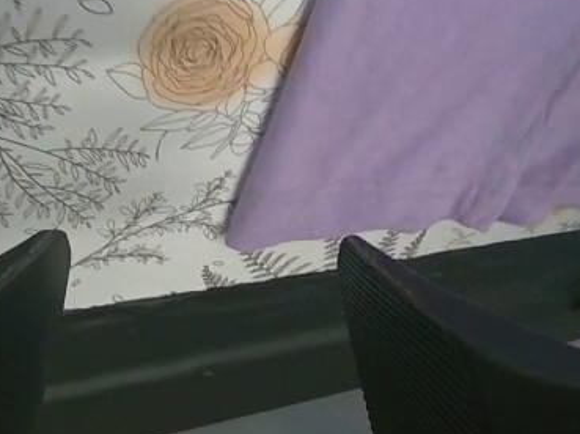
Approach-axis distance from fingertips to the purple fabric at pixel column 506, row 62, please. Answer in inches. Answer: 3.8 inches.
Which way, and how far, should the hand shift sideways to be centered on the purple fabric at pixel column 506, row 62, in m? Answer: 0.115 meters to the right.
